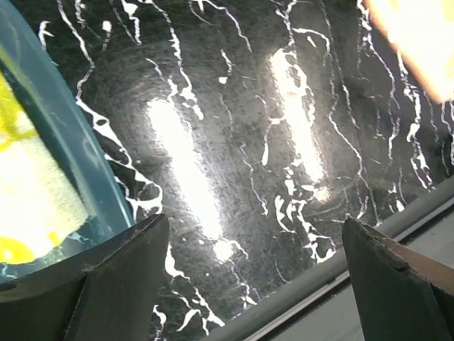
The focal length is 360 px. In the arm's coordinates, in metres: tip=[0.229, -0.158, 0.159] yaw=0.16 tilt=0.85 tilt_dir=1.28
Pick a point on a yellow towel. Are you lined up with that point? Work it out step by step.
Yellow towel: at (22, 207)
Spot straight below the gripper: (171, 180)
Offset right in the image ≈ -0.094 m
Offset up in the image ≈ -0.003 m
Image right, in the arm's axes = (cos(yaw), sin(yaw)) = (cos(0.16), sin(0.16)) = (0.987, 0.159)
Image up, in the arm's axes = (-sin(yaw), cos(yaw)) = (-0.159, 0.987)
Move = offset right × image right + offset up × image up = -0.094 × (0.987, 0.159) + (-0.003) × (-0.159, 0.987) = (-0.092, -0.018) m
Goal = tip + move = (0.229, -0.158) + (-0.092, -0.018) = (0.137, -0.176) m
Length of the move = √((-0.092)² + (-0.018)²) = 0.094 m
Lined up (within 0.02 m)? 0.094 ≥ 0.02, so no
